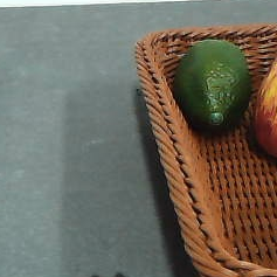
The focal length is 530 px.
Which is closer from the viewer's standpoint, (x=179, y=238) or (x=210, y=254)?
(x=210, y=254)

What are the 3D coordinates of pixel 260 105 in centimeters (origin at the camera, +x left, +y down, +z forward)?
(-7.7, -2.1, 34.6)

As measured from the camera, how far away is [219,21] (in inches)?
25.33

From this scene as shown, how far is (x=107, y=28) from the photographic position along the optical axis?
2.048 ft

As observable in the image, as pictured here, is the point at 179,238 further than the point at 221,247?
Yes

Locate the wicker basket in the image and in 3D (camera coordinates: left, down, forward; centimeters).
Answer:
(216, 234), at (-3.2, 4.0, 22.0)

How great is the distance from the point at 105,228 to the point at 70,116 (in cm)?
14.4

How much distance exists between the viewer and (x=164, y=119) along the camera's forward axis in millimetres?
309

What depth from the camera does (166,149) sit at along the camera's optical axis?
28.4cm

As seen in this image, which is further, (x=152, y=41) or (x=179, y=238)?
(x=152, y=41)

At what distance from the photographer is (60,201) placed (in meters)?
0.336

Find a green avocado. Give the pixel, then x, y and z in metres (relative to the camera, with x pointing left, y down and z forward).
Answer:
[213,81], at (-0.051, -0.039, 0.367)

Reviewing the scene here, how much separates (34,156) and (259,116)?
0.522ft

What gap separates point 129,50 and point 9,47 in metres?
0.129

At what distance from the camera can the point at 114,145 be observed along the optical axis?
39.7cm

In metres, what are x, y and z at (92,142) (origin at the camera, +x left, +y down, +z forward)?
(0.035, 0.003, 0.400)

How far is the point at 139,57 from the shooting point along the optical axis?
1.255 ft

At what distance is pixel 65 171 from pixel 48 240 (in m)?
0.072

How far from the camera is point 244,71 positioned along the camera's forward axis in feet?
1.255
